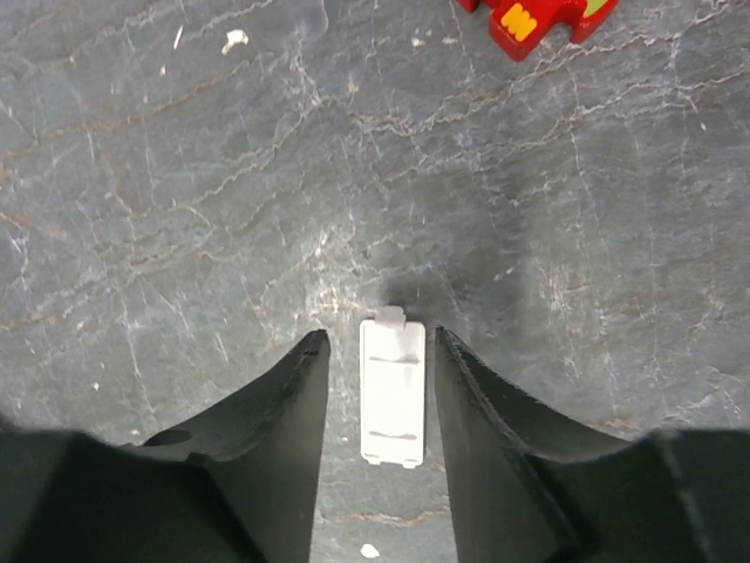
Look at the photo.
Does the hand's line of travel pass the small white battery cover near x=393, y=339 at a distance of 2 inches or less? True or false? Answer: true
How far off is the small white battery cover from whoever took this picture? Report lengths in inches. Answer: about 7 inches
